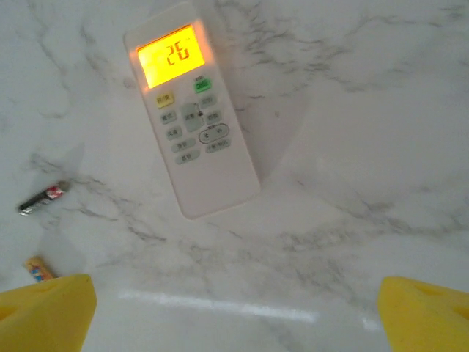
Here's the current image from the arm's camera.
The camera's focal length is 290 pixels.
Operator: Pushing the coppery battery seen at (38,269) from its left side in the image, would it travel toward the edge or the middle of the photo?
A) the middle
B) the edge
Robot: A
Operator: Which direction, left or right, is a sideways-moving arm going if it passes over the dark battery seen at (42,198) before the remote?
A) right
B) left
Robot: A
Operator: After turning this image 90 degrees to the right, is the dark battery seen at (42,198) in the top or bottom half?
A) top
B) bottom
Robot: A
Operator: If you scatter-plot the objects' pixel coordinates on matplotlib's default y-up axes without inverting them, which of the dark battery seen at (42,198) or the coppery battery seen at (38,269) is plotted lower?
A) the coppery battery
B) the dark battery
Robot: B
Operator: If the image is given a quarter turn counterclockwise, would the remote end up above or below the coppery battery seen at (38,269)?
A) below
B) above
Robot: B
